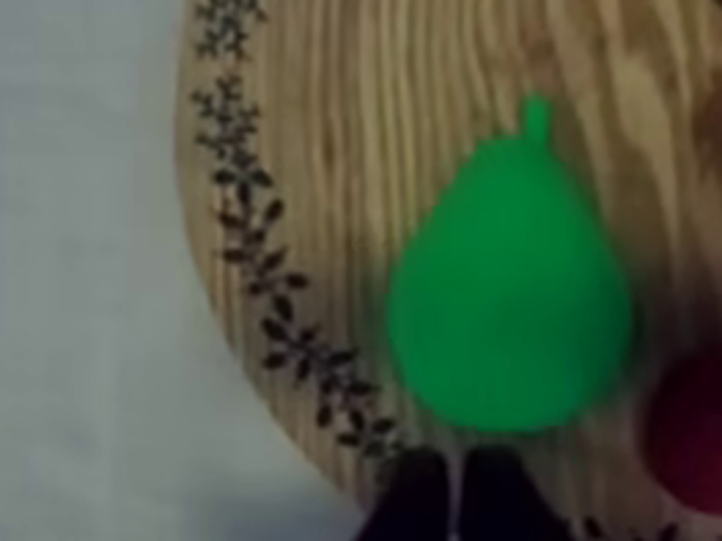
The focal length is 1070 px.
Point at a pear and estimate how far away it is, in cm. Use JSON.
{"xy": [509, 295], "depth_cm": 28.5}
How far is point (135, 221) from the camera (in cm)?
36.3
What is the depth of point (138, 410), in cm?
37.4
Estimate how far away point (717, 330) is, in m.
0.327
